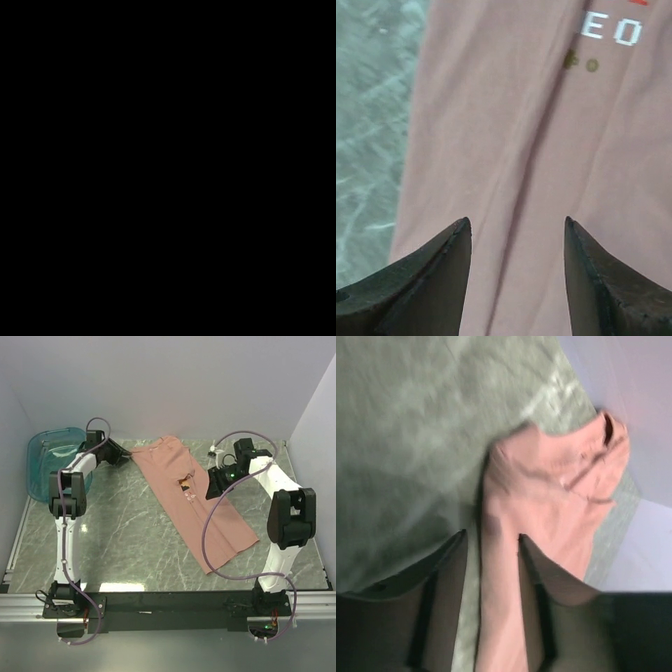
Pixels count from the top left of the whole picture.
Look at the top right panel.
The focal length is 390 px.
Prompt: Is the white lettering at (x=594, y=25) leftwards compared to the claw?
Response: no

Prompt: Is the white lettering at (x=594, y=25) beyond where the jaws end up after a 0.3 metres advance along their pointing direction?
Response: no

